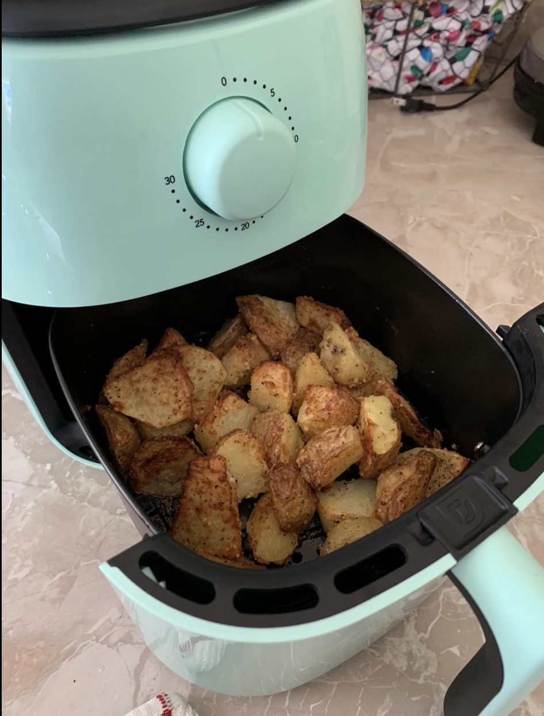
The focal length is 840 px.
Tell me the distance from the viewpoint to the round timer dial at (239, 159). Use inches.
14.5 inches

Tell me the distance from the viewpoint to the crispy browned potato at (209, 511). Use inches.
18.5 inches

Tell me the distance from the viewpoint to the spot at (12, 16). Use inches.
13.5 inches

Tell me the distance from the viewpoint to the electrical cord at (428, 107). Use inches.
34.1 inches

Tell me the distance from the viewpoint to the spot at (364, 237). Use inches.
21.3 inches

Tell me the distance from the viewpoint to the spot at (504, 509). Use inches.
14.8 inches

